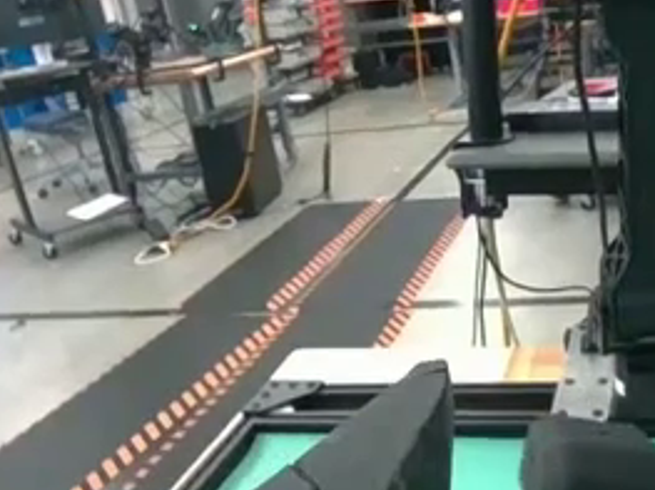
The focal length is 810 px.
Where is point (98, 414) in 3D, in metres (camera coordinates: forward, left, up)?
(3.116, 0.800, -0.611)

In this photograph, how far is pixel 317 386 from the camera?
34.43 inches

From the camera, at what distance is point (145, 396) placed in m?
3.158

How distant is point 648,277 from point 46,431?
2.867 metres

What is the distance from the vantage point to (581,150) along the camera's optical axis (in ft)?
3.543

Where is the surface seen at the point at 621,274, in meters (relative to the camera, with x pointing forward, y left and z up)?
(0.579, -0.221, -0.022)

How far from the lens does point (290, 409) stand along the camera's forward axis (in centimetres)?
84.6

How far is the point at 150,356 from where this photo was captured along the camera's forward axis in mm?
3482

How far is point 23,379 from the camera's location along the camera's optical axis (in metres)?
3.556

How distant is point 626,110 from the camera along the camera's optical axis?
1.658 ft

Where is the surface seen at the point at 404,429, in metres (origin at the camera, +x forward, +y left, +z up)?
(0.083, -0.008, -0.019)

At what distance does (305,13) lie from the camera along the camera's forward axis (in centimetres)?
602.6

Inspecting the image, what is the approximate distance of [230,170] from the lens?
5225 millimetres
